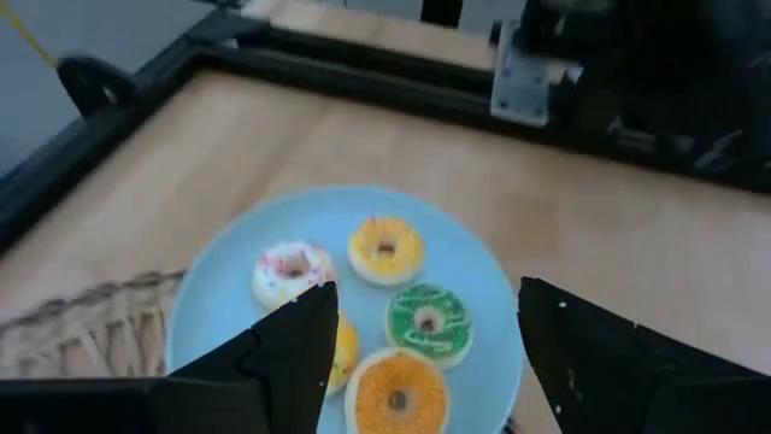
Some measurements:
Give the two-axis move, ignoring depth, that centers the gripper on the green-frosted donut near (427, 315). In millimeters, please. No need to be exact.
right by 8 millimeters / down by 53 millimeters
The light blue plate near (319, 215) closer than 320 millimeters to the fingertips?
yes
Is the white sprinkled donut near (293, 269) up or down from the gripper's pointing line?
down
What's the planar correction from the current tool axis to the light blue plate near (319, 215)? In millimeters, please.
left by 51 millimeters / down by 20 millimeters
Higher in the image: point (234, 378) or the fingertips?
the fingertips
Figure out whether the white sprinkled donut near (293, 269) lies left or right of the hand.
left
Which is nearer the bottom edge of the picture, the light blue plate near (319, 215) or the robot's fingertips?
the robot's fingertips
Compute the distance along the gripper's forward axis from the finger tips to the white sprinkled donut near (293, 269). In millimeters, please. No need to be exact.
86 millimeters
